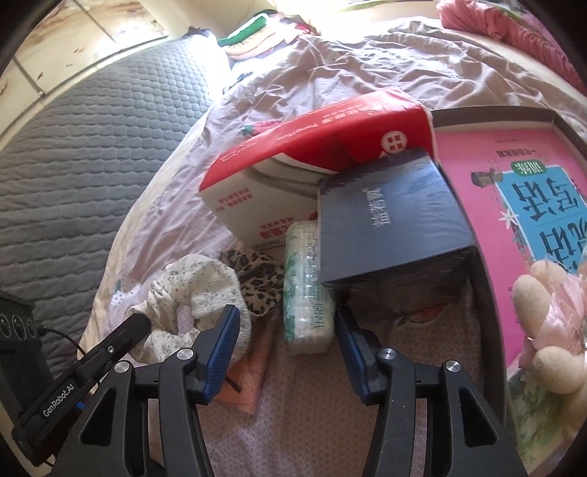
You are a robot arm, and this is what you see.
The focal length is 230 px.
Which object, the spot at pixel (x=178, y=278) or the spot at pixel (x=323, y=350), has more distance to the camera?
Options: the spot at pixel (x=323, y=350) | the spot at pixel (x=178, y=278)
Answer: the spot at pixel (x=178, y=278)
Which object, the spot at pixel (x=229, y=236) or the spot at pixel (x=296, y=303), has more distance to the camera?
Options: the spot at pixel (x=229, y=236) | the spot at pixel (x=296, y=303)
Answer: the spot at pixel (x=229, y=236)
Which object, the spot at pixel (x=317, y=59) or the spot at pixel (x=159, y=156), has more distance to the camera?
Options: the spot at pixel (x=317, y=59) | the spot at pixel (x=159, y=156)
Answer: the spot at pixel (x=159, y=156)
How far do you reckon the spot at pixel (x=317, y=59) is from the spot at pixel (x=323, y=350)?
Options: 29.5 centimeters | 63.5 centimeters | 136.6 centimeters | 13.7 centimeters
Answer: 63.5 centimeters
Estimate the camera's range to the spot at pixel (x=245, y=97).
Options: 48.8 centimeters | 99.0 centimeters
Answer: 48.8 centimeters
